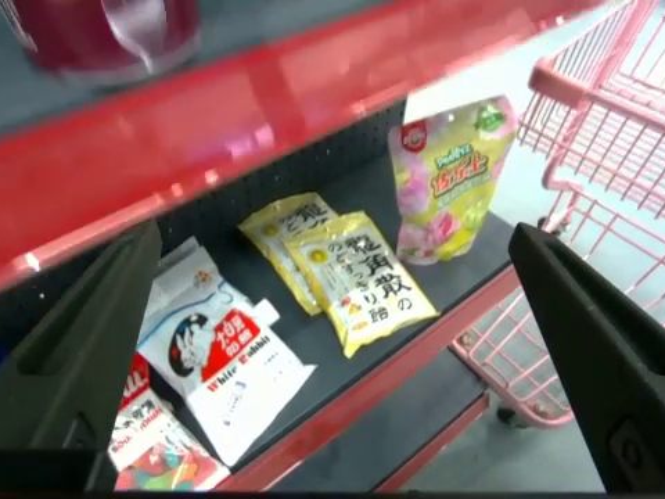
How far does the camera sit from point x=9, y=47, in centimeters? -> The camera is 16.8 centimeters from point x=9, y=47.
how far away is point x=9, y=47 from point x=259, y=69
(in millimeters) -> It's about 97 millimeters.
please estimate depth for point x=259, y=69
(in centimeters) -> About 17.2 centimeters.
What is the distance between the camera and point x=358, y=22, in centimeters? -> About 19.2 centimeters from the camera.
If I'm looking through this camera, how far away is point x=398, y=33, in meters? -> Maybe 0.207 meters.
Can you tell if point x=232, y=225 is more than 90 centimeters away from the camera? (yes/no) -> No
